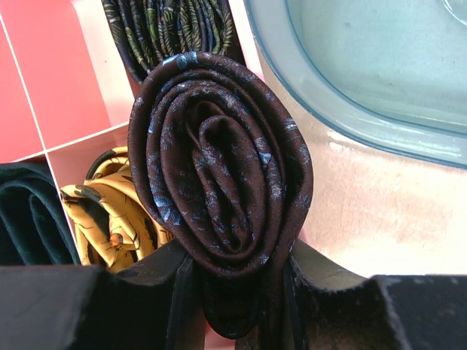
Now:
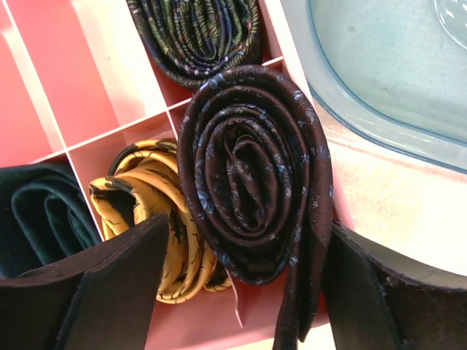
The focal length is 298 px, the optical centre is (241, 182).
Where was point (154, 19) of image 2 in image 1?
[131, 29]
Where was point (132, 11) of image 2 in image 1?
[109, 20]
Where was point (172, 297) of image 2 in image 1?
hidden
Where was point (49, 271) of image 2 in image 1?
on the gripper
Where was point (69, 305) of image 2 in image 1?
on the gripper
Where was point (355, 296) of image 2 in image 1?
on the gripper
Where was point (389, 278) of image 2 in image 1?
on the gripper
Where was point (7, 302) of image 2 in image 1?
on the gripper
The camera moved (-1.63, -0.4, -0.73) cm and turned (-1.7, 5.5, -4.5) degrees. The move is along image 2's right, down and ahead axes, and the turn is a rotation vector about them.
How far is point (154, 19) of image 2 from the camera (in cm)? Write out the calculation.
Same point in image 1: (131, 29)
Lens distortion: small
Without the rotation = (131, 29) rotated by (1.7, -5.5, 4.5) degrees = (109, 1)
Shift in x = 109 − 154 = -45 px
Pixels from centre = 109 − 241 = -132 px
Depth = (focal length × move right − pixels from centre × move ahead) ÷ shift = (298 × (-1.63) − (-132) × (-0.73)) ÷ (-45) = (-485.74 − 96.36) ÷ (-45) = -582.1 ÷ (-45) = 12.9 cm
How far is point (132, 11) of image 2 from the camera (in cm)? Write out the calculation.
Same point in image 1: (109, 20)
Lens distortion: small
Without the rotation = (109, 20) rotated by (1.7, -5.5, 4.5) degrees = (85, -12)
Shift in x = 85 − 132 = -47 px
Pixels from centre = 85 − 241 = -156 px
Depth = (focal length × move right − pixels from centre × move ahead) ÷ shift = (298 × (-1.63) − (-156) × (-0.73)) ÷ (-47) = (-485.74 − 113.88) ÷ (-47) = -599.62 ÷ (-47) = 12.8 cm
